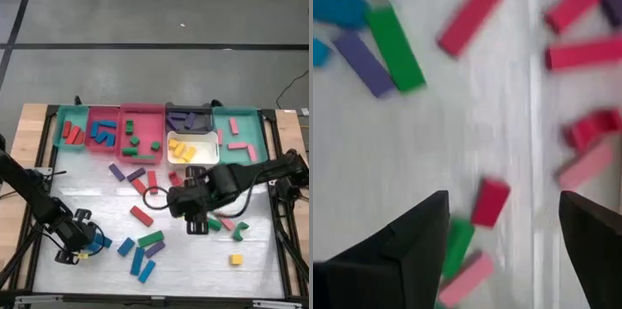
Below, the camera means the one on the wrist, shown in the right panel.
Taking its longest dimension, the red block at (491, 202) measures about 6.0 cm.
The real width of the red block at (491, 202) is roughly 3.4 cm.
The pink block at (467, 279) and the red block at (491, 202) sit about 9.8 cm from each other.
